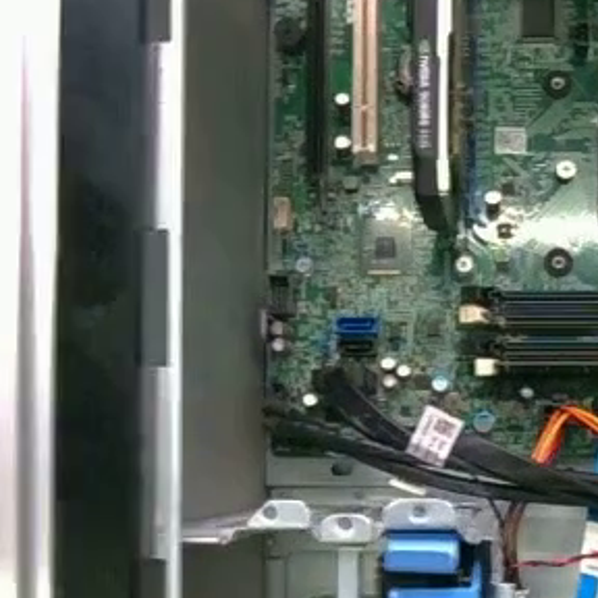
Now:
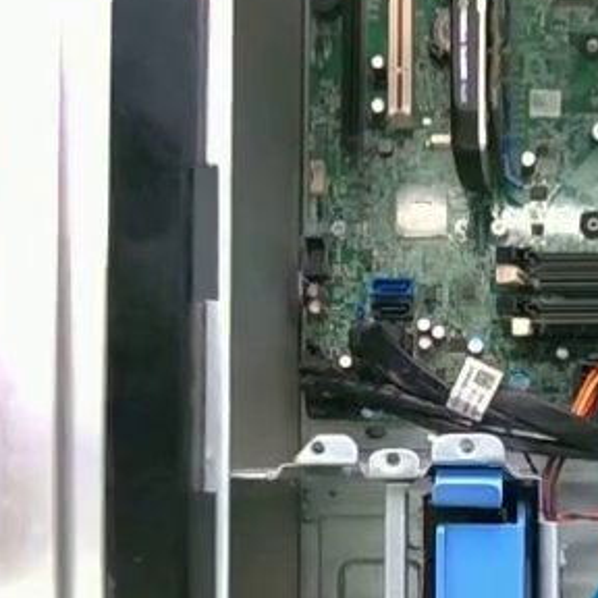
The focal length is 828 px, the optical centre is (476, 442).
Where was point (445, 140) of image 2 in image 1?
[410, 178]
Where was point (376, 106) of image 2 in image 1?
[341, 143]
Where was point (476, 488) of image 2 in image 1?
[428, 555]
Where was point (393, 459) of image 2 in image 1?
[345, 524]
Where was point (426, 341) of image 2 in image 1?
[391, 379]
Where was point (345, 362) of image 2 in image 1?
[310, 400]
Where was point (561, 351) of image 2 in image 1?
[526, 390]
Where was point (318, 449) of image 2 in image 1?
[270, 514]
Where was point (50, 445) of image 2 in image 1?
[13, 480]
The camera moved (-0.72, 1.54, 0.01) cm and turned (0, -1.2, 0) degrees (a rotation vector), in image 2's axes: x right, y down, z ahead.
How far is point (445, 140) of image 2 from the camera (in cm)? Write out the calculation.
Same point in image 1: (410, 178)
Lens distortion: small
Without the rotation = (410, 178) rotated by (0, 1.2, 0) degrees = (427, 178)
Disparity in y = 178 - 140 = 38 px
Pixels from centre = 178 - 442 = -264 px
Depth = (focal length * move down - pixels from centre * move ahead) / disparity = (828 * 1.54 - (-264) * 0.01) / 38 = (1275.12 - (-2.64)) / 38 = 1277.76 / 38 = 33.6 cm
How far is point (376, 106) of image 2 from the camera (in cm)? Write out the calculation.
Same point in image 1: (341, 143)
Lens distortion: small
Without the rotation = (341, 143) rotated by (0, 1.2, 0) degrees = (359, 144)
Disparity in y = 144 - 106 = 38 px
Pixels from centre = 144 - 442 = -298 px
Depth = (focal length * move down - pixels from centre * move ahead) / disparity = (828 * 1.54 - (-298) * 0.01) / 38 = (1275.12 - (-2.98)) / 38 = 1278.1 / 38 = 33.6 cm
